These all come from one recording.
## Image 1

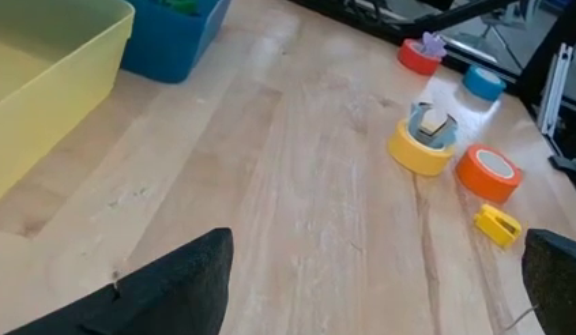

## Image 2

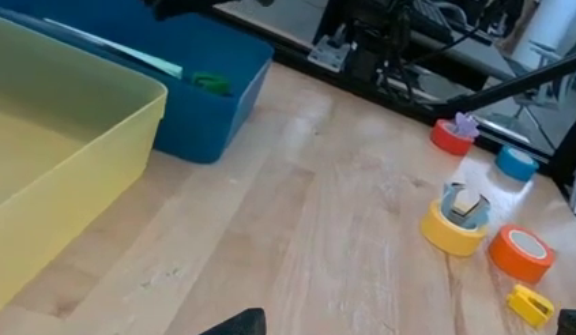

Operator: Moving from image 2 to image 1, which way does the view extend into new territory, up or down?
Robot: down
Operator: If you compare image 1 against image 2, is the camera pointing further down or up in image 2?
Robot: up
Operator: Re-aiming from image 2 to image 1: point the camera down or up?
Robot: down
